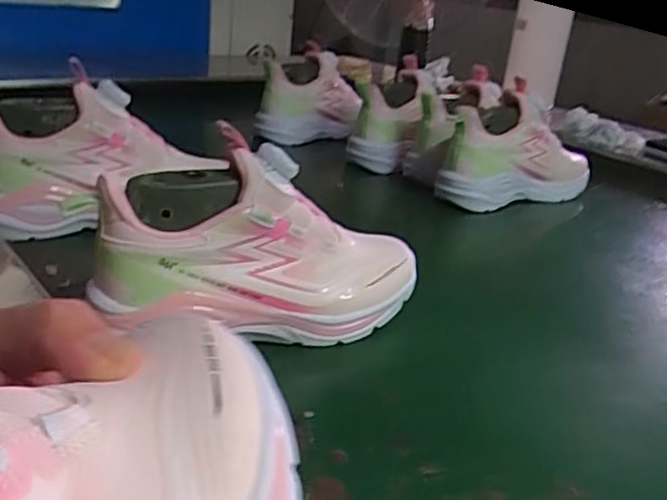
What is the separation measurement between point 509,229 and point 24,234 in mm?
521

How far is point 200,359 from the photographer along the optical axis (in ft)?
0.657

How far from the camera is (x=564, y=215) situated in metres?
0.833

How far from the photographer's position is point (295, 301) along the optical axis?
1.424 feet

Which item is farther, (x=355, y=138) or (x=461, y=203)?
(x=355, y=138)

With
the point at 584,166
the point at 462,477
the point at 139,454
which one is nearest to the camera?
the point at 139,454

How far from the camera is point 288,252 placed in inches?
16.88

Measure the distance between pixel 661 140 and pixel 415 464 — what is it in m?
0.842

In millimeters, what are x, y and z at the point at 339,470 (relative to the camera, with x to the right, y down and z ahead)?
(3, 112, 342)

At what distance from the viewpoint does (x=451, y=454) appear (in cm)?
36.1

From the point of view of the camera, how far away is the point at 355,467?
346 millimetres

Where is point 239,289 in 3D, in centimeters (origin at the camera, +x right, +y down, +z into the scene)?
(-5.8, 2.5, 41.5)

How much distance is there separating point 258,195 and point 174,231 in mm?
56

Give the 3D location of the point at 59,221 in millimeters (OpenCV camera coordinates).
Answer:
(-223, -23, 545)

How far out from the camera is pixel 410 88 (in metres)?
0.875

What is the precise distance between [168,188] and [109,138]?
20.2 cm

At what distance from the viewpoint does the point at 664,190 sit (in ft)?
2.939

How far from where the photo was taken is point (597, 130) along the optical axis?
40.54 inches

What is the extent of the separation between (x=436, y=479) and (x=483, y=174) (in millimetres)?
457

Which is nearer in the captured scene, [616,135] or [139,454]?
[139,454]

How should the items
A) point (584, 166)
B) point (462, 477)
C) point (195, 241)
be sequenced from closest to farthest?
point (462, 477)
point (195, 241)
point (584, 166)

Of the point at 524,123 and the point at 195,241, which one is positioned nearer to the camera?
the point at 195,241

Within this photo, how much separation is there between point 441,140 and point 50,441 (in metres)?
0.682
